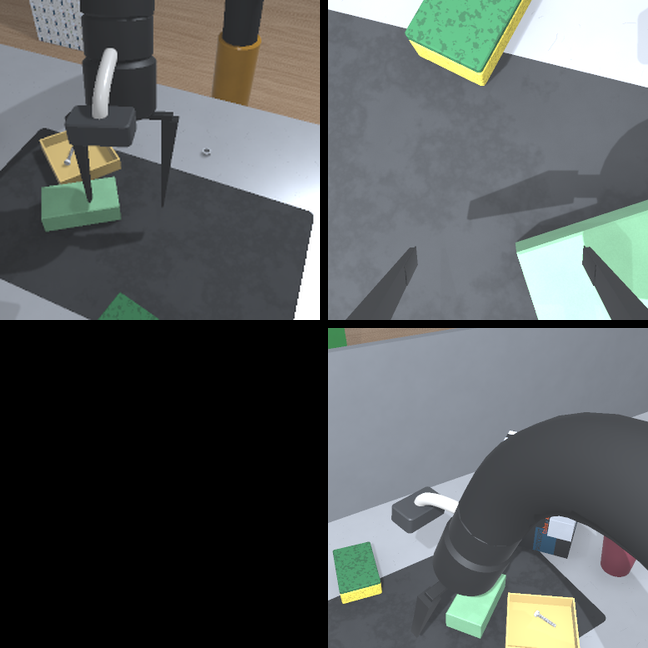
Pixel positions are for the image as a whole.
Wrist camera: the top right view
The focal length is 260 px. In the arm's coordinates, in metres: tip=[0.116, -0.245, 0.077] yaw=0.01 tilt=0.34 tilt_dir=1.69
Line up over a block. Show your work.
Block: at (629, 247)
Where the gripper would land: (501, 240)
Offset right in the image: about 0.073 m
Offset up in the image: about 0.002 m
Image right, in the arm's axes = (cos(yaw), sin(yaw)) = (cos(0.01), sin(0.01)) = (1.000, 0.010)
Image up, in the arm's axes = (-sin(yaw), cos(yaw)) = (-0.010, 1.000)
Move = offset right * image right + offset up * image up = 0.073 * (1.000, 0.010) + 0.002 * (-0.010, 1.000) = (0.073, 0.003) m
Goal = tip + move = (0.116, -0.245) + (0.073, 0.003) = (0.189, -0.242) m
Length of the move = sqrt(0.073^2 + 0.003^2) = 0.073 m
Lined up to begin with (within 0.02 m)? 0.073 >= 0.02, so no
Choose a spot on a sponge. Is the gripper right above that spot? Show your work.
Sponge: at (466, 33)
Where the gripper would land: (501, 240)
Offset right in the image: about -0.020 m
Offset up in the image: about 0.136 m
Image right, in the arm's axes = (cos(yaw), sin(yaw)) = (cos(0.01), sin(0.01)) = (1.000, 0.010)
Image up, in the arm's axes = (-sin(yaw), cos(yaw)) = (-0.010, 1.000)
Move = offset right * image right + offset up * image up = -0.020 * (1.000, 0.010) + 0.136 * (-0.010, 1.000) = (-0.021, 0.136) m
Goal = tip + move = (0.116, -0.245) + (-0.021, 0.136) = (0.095, -0.109) m
Length of the move = sqrt((-0.021)^2 + 0.136^2) = 0.138 m
Lined up (within 0.02 m)? 0.138 >= 0.02, so no
